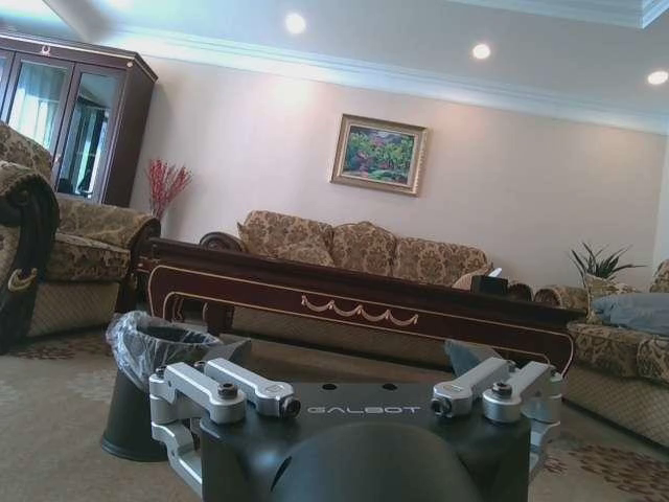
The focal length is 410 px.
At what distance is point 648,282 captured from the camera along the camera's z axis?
11.645ft

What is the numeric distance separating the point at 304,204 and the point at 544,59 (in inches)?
91.41

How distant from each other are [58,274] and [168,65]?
9.662 feet

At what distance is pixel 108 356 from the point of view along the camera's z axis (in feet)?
5.506

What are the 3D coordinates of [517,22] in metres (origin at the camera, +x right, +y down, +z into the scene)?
(1.368, -1.684, 2.949)

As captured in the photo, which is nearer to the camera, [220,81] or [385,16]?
[385,16]

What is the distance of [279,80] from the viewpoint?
384.0cm

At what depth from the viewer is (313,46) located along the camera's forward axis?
3692 mm

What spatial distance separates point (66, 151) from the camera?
3435 millimetres

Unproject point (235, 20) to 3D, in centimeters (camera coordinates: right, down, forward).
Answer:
(-80.9, -200.9, 349.5)

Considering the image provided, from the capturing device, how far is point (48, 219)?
5.060ft

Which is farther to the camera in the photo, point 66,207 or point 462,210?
point 462,210

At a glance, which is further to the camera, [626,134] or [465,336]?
[626,134]

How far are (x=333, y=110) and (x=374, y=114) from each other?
38.1cm

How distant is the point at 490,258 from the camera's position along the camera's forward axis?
144.19 inches

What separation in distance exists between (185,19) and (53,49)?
1122 millimetres

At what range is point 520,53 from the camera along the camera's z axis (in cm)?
329.7

